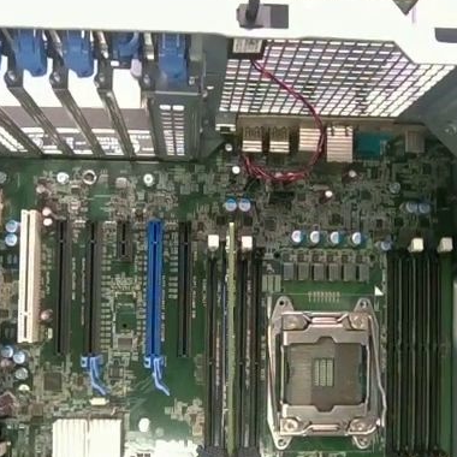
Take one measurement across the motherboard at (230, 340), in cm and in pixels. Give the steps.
True size ≈ 30.5 cm
Edge pixels: (3, 345), (449, 336)
Size in pixels = √((449 - 3)² + (345 - 336)²) = 446 px
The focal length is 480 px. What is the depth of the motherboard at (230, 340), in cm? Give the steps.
Depth = focal length × true size / size in pixels = 480 × 30.5 / 446 = 32.8 cm
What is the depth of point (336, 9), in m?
0.179
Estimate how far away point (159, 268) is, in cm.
31.8
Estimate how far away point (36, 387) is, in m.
0.319
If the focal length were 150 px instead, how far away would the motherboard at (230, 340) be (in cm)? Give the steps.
Depth = focal length × true size / size in pixels = 150 × 30.5 / 446 = 10.3 cm
